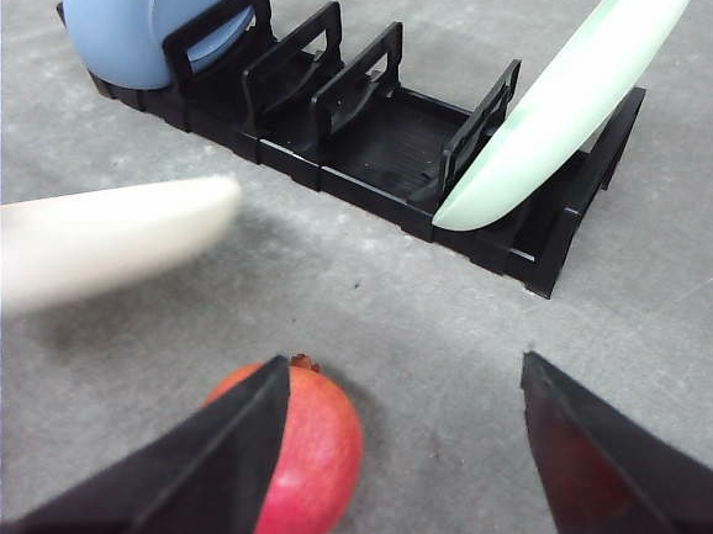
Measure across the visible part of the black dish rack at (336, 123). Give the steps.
Real size ≈ 12.9 cm
Edges: (322, 190), (398, 23)
Size in the image = √((398 - 322)² + (190 - 23)²) = 183 px
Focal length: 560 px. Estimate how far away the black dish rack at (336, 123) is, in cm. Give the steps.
Depth = focal length × real size / size in the image = 560 × 12.9 / 183 = 39.5 cm
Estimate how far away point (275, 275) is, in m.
0.352
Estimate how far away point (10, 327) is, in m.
0.328
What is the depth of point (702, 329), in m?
0.327
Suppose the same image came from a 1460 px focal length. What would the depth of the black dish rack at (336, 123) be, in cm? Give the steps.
Depth = focal length × real size / size in the image = 1460 × 12.9 / 183 = 102.9 cm
